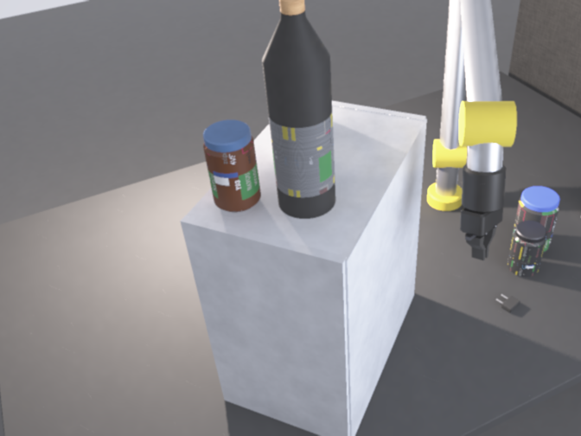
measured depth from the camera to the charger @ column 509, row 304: 52.3 inches
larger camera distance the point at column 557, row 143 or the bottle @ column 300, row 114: the point at column 557, row 143
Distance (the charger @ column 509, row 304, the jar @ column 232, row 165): 30.1 inches
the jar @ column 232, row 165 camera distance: 34.4 inches
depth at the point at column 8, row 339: 54.5 inches
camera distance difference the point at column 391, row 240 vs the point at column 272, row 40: 11.1 inches
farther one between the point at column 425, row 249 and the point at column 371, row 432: the point at column 425, row 249
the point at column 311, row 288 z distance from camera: 35.0 inches
